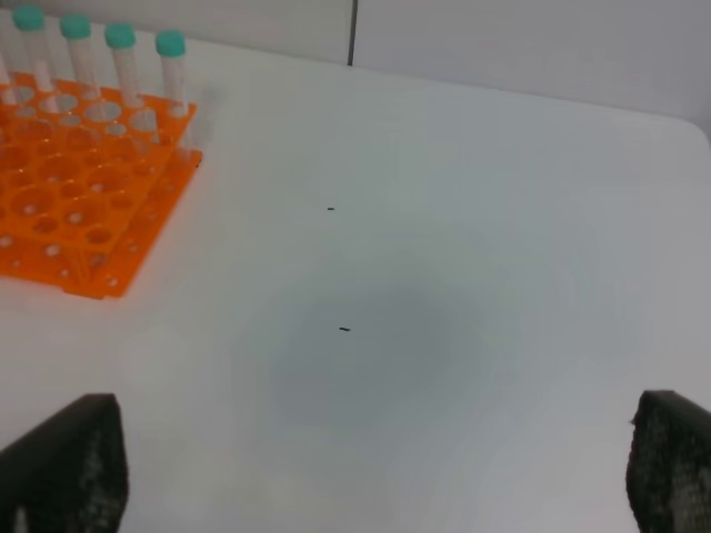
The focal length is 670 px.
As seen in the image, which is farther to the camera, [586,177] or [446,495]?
[586,177]

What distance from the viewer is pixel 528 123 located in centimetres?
66.2

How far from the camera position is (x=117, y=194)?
1.552ft

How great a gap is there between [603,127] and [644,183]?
85 millimetres

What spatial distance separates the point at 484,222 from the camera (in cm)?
56.2

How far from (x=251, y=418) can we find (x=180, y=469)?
0.051 meters

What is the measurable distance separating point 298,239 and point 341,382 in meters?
0.134

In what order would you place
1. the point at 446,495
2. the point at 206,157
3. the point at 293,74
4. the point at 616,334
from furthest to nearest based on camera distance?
1. the point at 293,74
2. the point at 206,157
3. the point at 616,334
4. the point at 446,495

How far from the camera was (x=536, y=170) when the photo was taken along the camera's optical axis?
2.013ft

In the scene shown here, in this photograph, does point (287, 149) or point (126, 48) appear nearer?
point (126, 48)

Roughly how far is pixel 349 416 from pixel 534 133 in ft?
1.180

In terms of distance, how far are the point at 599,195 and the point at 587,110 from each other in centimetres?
13.1

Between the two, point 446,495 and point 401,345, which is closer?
point 446,495

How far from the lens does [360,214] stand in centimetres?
55.5

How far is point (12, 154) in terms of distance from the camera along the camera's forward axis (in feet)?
1.622

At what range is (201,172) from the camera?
1.877ft

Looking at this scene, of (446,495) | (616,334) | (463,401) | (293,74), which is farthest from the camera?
(293,74)

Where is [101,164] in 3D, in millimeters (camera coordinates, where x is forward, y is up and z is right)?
(492, 74, -185)

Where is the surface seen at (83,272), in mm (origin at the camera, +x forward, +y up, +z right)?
(462, -3, -186)

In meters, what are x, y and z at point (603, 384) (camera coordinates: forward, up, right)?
(0.464, -0.080, 0.167)

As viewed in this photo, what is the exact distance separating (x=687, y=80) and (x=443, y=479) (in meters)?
0.480

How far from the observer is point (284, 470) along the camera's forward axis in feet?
1.323

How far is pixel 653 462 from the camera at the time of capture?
11.2cm
